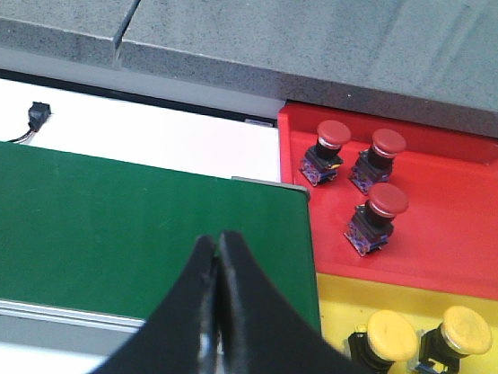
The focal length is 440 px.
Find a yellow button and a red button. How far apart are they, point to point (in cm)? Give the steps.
Yellow button: at (393, 342), depth ≈ 32.5 cm
Red button: at (334, 131), depth ≈ 49.1 cm
Offset across the image ≈ 15.9 cm
Depth offset = 49.1 - 32.5 = 16.6 cm
Distance = √(offset across the image² + depth offset²) = √(15.9² + 16.6²) = 23.0 cm
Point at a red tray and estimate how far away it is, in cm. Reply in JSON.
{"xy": [445, 247], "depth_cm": 49.4}
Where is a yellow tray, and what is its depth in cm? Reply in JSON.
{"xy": [347, 299], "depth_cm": 42.3}
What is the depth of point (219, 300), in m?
0.089
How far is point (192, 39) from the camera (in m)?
0.551
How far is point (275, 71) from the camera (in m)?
0.533
